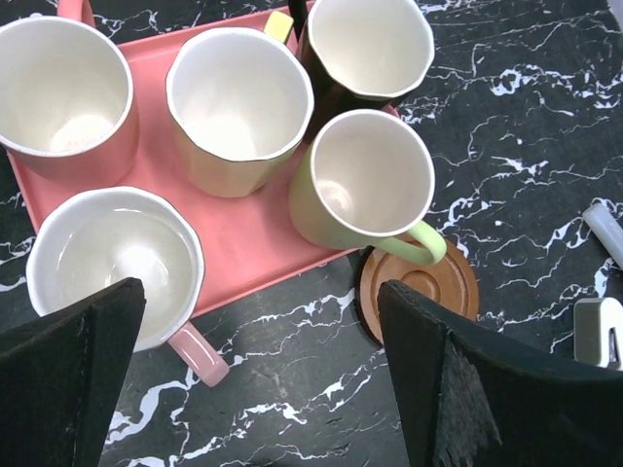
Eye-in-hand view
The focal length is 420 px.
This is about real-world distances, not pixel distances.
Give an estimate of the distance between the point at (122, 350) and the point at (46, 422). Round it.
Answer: 4 centimetres
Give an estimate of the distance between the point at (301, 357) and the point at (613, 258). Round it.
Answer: 33 centimetres
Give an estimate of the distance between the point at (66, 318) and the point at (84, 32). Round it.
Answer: 20 centimetres
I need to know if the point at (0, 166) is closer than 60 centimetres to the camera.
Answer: yes
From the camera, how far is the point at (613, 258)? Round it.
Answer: 43 centimetres
